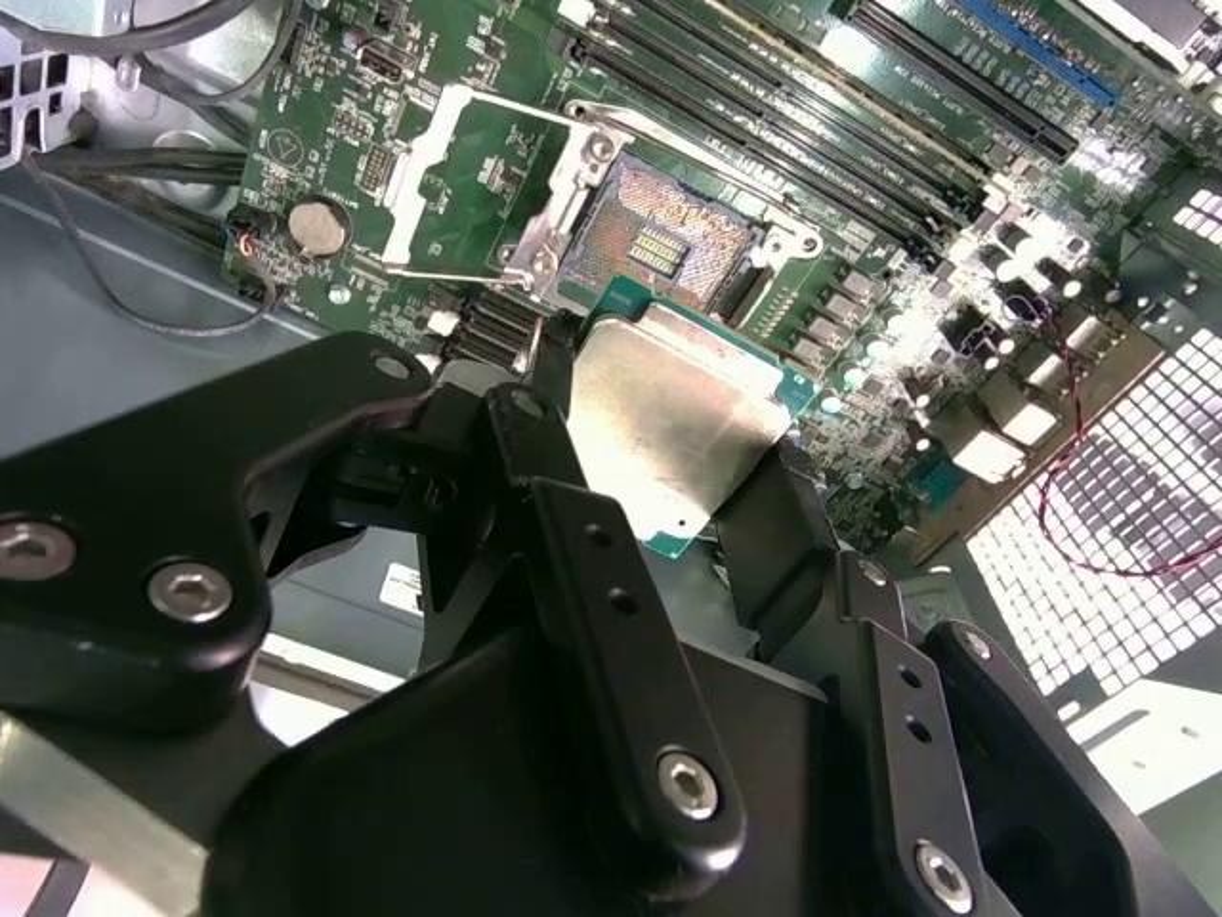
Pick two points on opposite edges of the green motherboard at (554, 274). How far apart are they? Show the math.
True size ≈ 33.2 cm
Edges: (230, 274), (1116, 274)
Apparent size = 1116 − 230 = 886 px
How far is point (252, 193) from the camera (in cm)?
27.0
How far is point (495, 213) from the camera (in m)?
0.271
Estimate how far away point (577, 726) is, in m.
0.070
